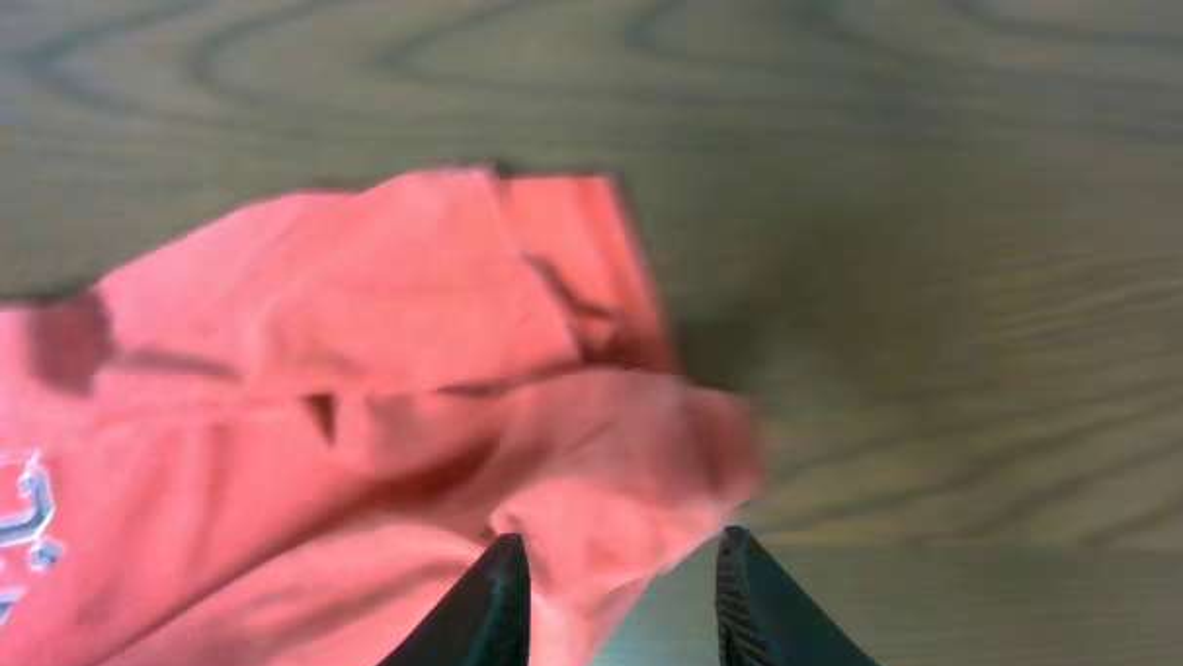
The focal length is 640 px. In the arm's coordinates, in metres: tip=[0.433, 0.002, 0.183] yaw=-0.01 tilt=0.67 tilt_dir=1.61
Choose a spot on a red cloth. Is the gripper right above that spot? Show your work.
Red cloth: pixel (362, 383)
Where the gripper would land: (638, 530)
Offset right in the image ≈ -0.126 m
Offset up in the image ≈ 0.064 m
Image right, in the arm's axes = (cos(yaw), sin(yaw)) = (cos(-0.01), sin(-0.01)) = (1.000, -0.010)
Image up, in the arm's axes = (-sin(yaw), cos(yaw)) = (0.010, 1.000)
Move = offset right · image right + offset up · image up = -0.126 · (1.000, -0.010) + 0.064 · (0.010, 1.000) = (-0.125, 0.065) m
New position = tip + move = (0.433, 0.002) + (-0.125, 0.065) = (0.308, 0.067) m
Distance to move = √((-0.125)² + 0.065²) = 0.141 m
Lined up (within 0.02 m)? 0.141 ≥ 0.02, so no
